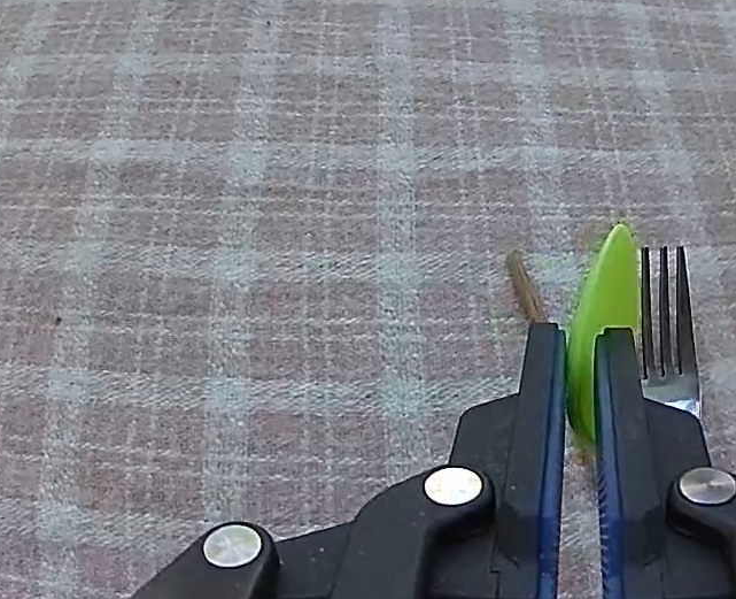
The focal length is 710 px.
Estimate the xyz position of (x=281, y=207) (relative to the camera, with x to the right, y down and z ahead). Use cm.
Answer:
(-2.7, -2.7, 21.7)

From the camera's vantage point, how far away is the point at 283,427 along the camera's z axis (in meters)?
0.19

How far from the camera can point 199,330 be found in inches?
7.89

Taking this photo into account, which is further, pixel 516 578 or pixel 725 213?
pixel 725 213

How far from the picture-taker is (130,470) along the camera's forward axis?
0.600 feet

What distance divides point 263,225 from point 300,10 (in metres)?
0.09

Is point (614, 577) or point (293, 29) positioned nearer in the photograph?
point (614, 577)

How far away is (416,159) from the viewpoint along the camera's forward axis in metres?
0.23

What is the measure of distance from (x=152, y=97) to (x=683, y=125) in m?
0.19

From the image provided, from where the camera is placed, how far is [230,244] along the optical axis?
211 mm

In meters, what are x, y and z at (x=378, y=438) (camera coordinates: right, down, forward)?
(0.002, 0.037, 0.188)

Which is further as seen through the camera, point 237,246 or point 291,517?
point 237,246

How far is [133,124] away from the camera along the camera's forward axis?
230mm

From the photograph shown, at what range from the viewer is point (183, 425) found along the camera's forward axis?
0.19m

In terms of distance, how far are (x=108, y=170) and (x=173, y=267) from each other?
4.4cm

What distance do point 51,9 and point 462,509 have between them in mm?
261

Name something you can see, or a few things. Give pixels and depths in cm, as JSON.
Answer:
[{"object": "checked cloth", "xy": [226, 132], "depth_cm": 22.9}, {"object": "green plastic spoon", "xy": [604, 294], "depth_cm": 11.7}]

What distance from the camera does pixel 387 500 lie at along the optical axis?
84 millimetres
